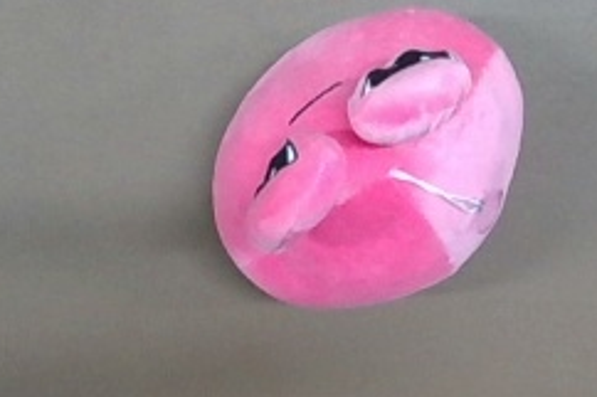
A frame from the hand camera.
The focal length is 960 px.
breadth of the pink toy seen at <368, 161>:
170 millimeters.
